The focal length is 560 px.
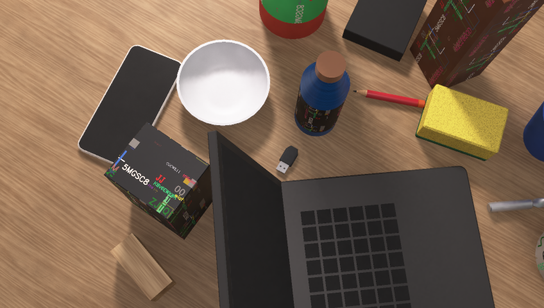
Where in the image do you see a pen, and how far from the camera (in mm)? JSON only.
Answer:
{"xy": [392, 98], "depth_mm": 699}

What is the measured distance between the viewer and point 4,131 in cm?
68.1

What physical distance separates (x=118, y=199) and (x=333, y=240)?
0.26m

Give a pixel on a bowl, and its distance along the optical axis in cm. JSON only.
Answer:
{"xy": [223, 83], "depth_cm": 70.4}

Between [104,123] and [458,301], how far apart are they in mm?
463

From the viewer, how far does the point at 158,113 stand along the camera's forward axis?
26.98 inches

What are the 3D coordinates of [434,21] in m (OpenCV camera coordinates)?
(0.187, -0.152, 0.642)

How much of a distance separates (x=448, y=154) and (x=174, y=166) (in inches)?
13.62

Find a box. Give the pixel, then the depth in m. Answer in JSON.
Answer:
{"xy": [163, 179], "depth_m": 0.538}

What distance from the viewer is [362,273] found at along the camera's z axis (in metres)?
0.63

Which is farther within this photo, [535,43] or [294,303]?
[535,43]

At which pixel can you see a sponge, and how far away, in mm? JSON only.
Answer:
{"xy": [462, 122], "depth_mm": 661}

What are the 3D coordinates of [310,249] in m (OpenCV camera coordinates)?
(0.044, 0.109, 0.638)

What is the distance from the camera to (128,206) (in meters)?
0.66

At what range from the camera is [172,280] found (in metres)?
0.61

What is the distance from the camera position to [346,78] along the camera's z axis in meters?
0.59

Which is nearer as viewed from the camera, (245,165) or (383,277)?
(245,165)

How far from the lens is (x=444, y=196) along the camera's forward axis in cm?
66.2

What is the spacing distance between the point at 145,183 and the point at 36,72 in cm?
27.7

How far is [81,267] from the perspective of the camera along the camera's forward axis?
0.64m

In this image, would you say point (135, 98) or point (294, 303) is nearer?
point (294, 303)
